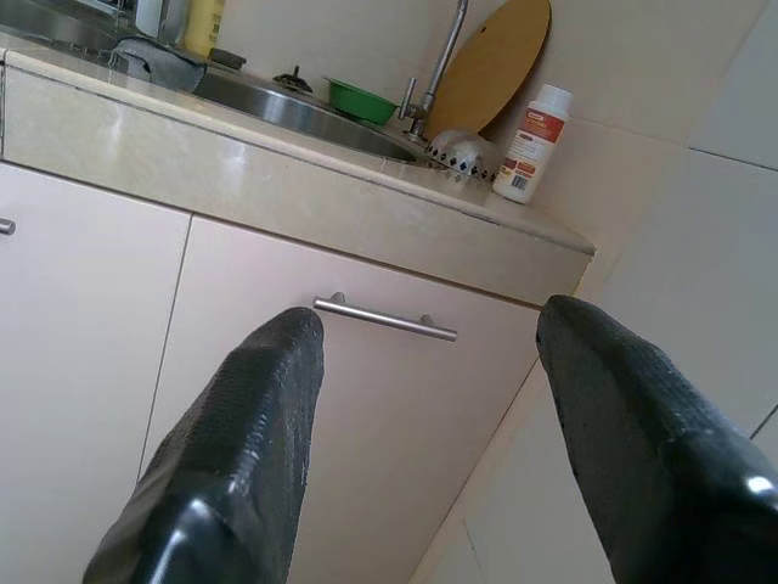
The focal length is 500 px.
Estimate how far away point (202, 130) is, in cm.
40.6
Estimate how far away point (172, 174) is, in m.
0.418
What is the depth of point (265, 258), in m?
0.470
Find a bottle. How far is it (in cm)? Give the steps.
Location: (547, 114)
Edges: (516, 135), (552, 151)
Apparent span = sqrt((552 - 516)^2 + (151 - 135)^2) = 39 px
Real span: about 4.9 cm
Distance from the camera = focal length * real span / apparent span = 500 * 4.9 / 39 = 62.8 cm
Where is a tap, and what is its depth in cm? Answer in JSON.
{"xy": [409, 110], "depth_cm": 89.6}
